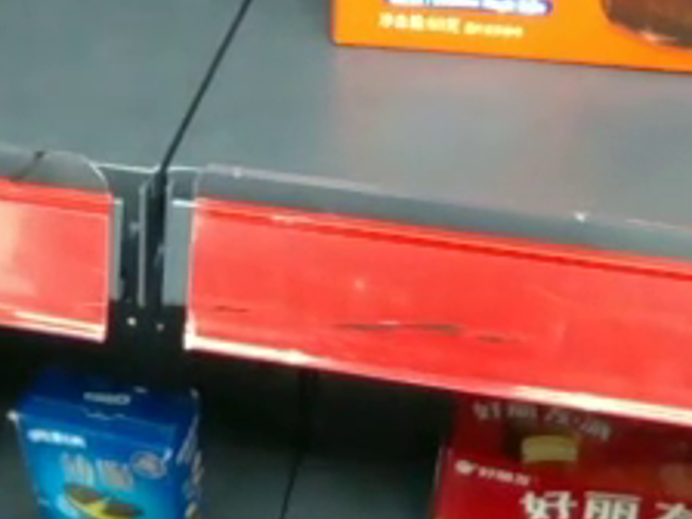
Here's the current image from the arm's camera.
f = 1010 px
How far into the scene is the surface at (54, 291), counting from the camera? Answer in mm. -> 280 mm
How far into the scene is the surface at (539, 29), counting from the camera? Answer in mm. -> 328 mm
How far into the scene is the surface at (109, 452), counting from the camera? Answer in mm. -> 602 mm
